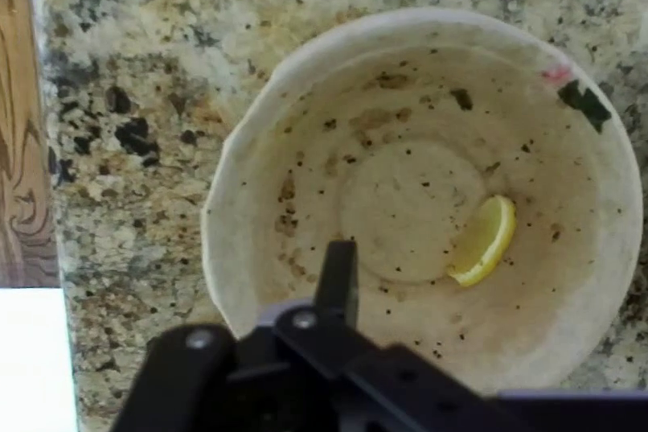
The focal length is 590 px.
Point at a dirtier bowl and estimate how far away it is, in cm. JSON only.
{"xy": [399, 198], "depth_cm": 32.3}
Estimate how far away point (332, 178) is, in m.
0.316
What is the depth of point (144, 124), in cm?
29.6
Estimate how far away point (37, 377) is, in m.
1.067
